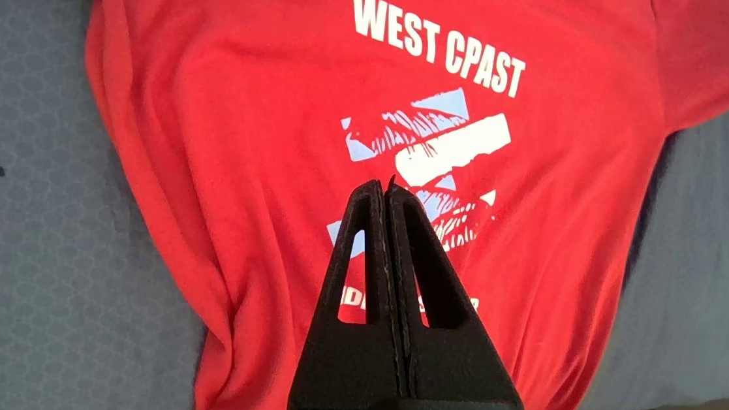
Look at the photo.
Quick one: pixel (516, 340) nearer the lens than pixel (198, 365)?
[1] Yes [2] No
[2] No
What's the distance to pixel (38, 139) from the camera position?
[1] 62mm [2] 102mm [3] 38mm [4] 169mm
[4] 169mm
Tell me the distance from the viewpoint to pixel (655, 233).
[1] 152mm [2] 375mm [3] 239mm
[2] 375mm
the depth at pixel (390, 147)?
[1] 251mm [2] 156mm [3] 97mm [4] 60mm
[1] 251mm
Which is the closer of the two, pixel (511, 110) or pixel (335, 87)?
[1] pixel (335, 87) [2] pixel (511, 110)
[1] pixel (335, 87)
Measure the straight-line distance from pixel (516, 340) to pixel (198, 365).
[1] 110mm [2] 217mm [3] 154mm [4] 78mm
[2] 217mm
